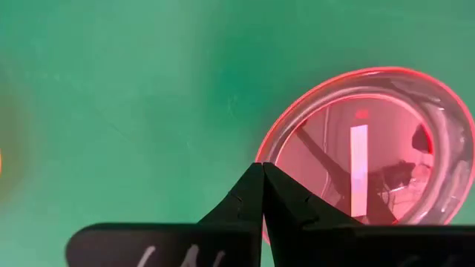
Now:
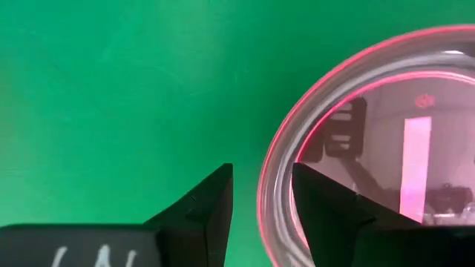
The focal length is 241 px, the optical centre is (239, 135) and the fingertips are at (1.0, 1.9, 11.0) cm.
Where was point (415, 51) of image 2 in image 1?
[351, 84]
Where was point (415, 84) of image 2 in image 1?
[354, 103]
